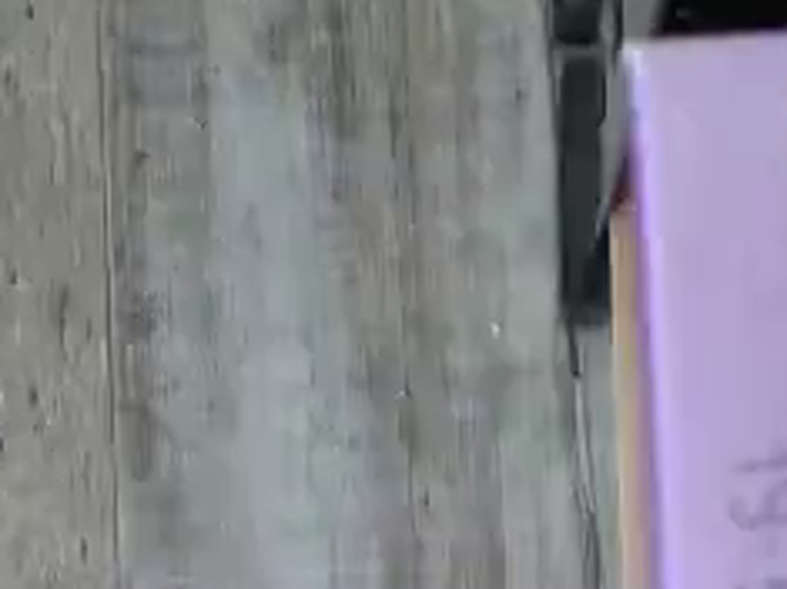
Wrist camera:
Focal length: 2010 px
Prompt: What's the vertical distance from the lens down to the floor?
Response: 37.8 centimeters.

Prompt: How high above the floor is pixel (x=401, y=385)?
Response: 0.0 centimeters.

